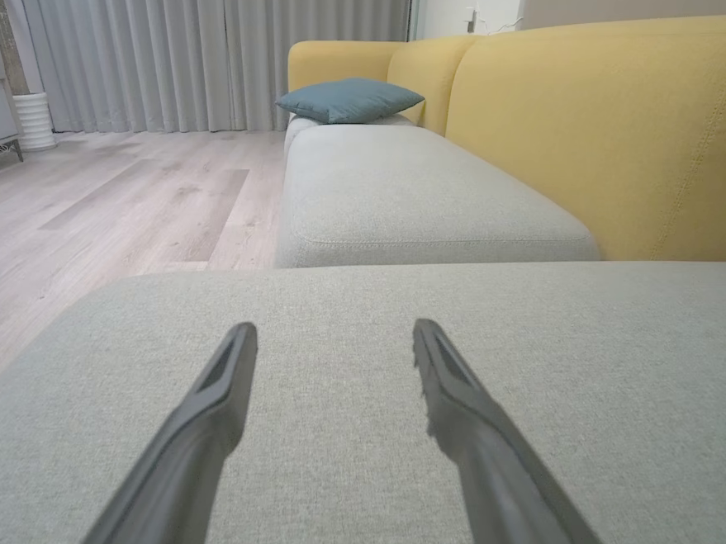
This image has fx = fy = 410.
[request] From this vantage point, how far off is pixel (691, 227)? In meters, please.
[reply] roughly 0.663 m
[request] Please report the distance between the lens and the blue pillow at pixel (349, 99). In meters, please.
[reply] roughly 1.678 m
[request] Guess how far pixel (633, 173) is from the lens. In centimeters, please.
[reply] roughly 71.8 cm
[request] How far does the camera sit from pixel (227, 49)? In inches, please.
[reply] roughly 131.4 in
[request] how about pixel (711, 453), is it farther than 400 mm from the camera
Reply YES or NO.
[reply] NO
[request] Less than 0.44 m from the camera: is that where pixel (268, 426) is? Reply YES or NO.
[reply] YES
